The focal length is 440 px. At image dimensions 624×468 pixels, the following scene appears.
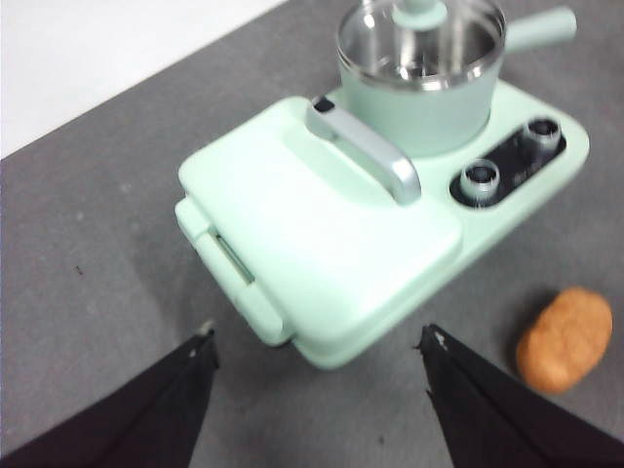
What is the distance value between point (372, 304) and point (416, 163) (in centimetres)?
17.9

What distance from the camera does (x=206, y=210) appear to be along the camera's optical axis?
16.57 inches

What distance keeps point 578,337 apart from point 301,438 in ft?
0.768

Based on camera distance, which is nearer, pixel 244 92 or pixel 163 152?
pixel 163 152

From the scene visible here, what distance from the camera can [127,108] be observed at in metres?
0.676

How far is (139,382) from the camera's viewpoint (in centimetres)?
9.1

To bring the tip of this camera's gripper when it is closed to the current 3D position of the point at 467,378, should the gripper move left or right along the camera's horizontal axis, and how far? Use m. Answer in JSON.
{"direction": "right", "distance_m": 0.029}

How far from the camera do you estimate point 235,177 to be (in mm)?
434

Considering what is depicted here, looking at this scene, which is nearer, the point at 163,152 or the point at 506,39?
the point at 506,39

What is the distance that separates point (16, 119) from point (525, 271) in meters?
0.690

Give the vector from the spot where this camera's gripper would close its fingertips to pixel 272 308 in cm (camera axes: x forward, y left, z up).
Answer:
(23.2, 3.9, -3.0)

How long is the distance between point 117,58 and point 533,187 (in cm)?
60.5

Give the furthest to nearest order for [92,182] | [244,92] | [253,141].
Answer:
[244,92] > [92,182] > [253,141]

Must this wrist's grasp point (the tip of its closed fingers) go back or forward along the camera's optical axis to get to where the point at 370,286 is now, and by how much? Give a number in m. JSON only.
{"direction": "forward", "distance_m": 0.221}

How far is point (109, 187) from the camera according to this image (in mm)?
582

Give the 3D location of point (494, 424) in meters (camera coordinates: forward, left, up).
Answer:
(0.079, -0.031, -0.034)

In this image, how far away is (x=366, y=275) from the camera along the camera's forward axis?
1.146ft

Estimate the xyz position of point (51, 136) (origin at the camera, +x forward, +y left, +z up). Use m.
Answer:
(0.664, 0.400, 0.147)

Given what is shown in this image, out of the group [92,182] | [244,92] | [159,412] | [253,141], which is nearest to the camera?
[159,412]

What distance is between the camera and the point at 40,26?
58.0 cm

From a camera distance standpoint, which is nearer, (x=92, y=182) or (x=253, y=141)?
(x=253, y=141)

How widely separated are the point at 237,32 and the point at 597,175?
1.922 ft

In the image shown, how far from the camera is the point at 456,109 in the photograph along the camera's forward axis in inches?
16.07

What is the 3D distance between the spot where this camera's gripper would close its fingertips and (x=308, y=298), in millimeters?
224

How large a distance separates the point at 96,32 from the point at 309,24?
32.1 cm

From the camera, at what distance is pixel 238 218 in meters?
0.403

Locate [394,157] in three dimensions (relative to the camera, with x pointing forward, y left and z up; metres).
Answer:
(0.364, -0.062, 0.064)
